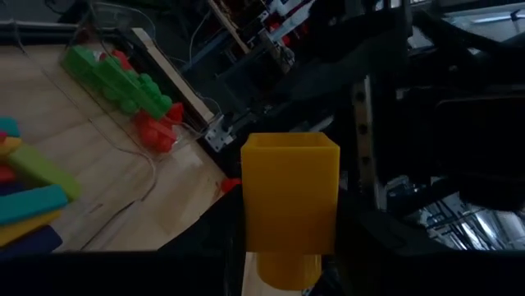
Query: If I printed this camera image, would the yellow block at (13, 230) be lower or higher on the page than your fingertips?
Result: In the camera image, the yellow block at (13, 230) appears lower than the fingertips.
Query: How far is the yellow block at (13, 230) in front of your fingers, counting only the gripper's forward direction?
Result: 0.102 m ahead.
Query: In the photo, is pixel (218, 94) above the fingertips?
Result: Yes.
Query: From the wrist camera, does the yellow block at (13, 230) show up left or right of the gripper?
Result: It's left for the yellow block at (13, 230).
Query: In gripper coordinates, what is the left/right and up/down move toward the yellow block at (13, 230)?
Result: Go 0.237 m left and 0.094 m down.
